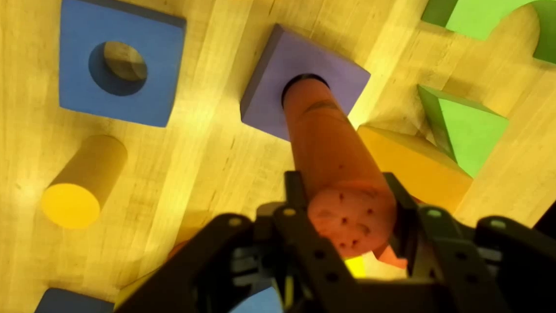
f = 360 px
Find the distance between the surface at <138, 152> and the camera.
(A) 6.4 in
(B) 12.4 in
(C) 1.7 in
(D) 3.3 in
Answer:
B
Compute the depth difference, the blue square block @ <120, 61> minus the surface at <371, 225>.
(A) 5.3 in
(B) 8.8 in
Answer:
A
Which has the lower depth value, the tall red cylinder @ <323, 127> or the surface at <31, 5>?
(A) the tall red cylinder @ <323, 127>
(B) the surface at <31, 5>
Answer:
A
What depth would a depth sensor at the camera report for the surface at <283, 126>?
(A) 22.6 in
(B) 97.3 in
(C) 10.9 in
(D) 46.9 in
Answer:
C
